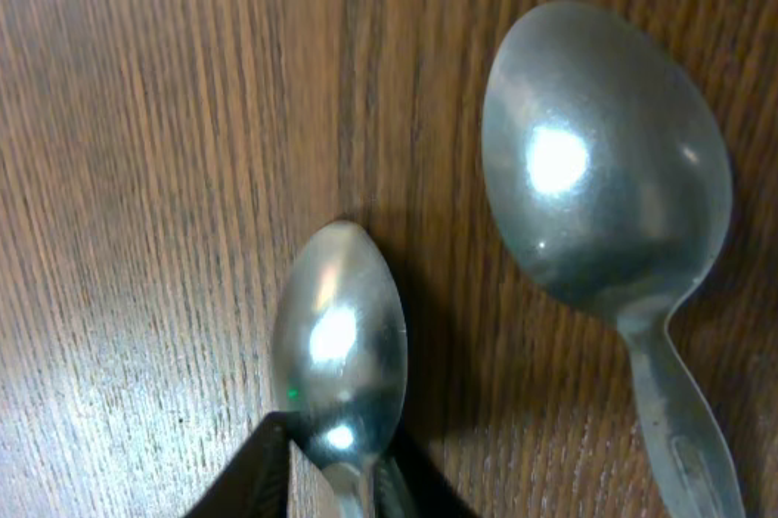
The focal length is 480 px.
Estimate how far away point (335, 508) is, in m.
0.106
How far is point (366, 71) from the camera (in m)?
0.076
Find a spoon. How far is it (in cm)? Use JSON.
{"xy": [338, 338], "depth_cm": 7.8}
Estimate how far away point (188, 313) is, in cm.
9.6
